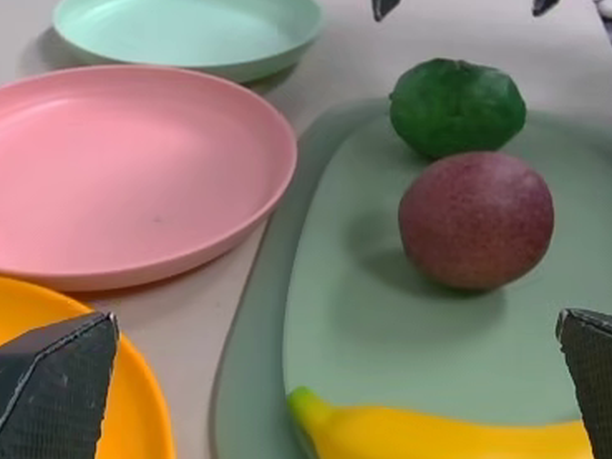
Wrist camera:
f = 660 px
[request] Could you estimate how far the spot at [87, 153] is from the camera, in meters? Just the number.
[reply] 0.351
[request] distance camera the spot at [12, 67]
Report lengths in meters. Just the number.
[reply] 0.439
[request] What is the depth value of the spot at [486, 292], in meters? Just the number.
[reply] 0.283
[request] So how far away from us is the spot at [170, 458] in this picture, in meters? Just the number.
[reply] 0.191
